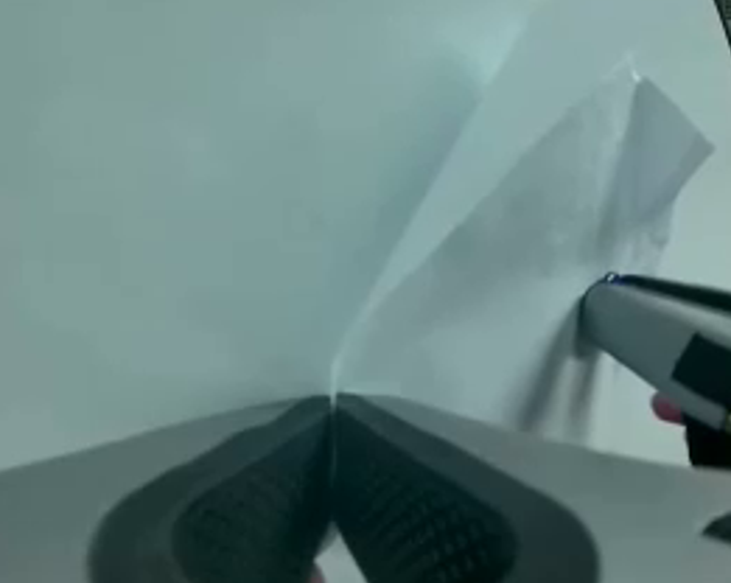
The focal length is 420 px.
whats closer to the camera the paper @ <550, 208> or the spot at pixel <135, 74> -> spot at pixel <135, 74>
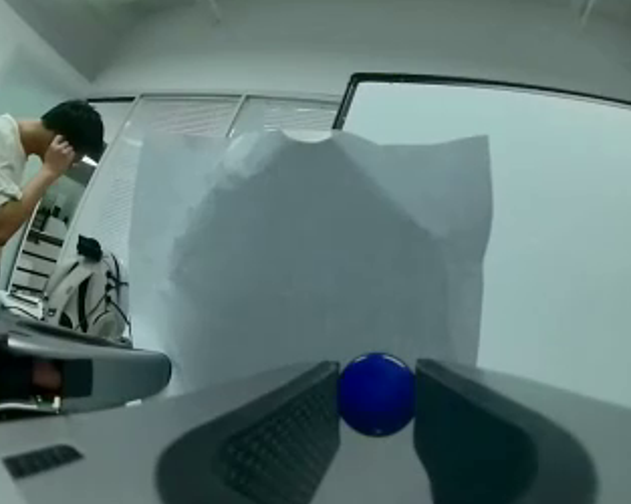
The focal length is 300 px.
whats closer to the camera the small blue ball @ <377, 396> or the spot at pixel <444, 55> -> small blue ball @ <377, 396>
